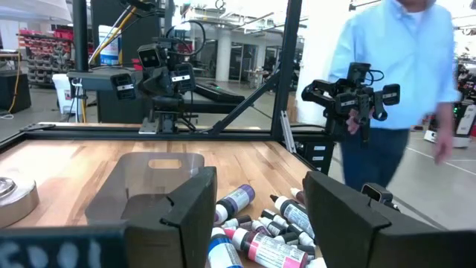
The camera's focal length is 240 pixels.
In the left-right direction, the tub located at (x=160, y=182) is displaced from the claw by 15 centimeters left.
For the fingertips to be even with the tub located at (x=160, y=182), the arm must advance 27 centimeters.
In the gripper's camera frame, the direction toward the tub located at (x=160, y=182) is down.
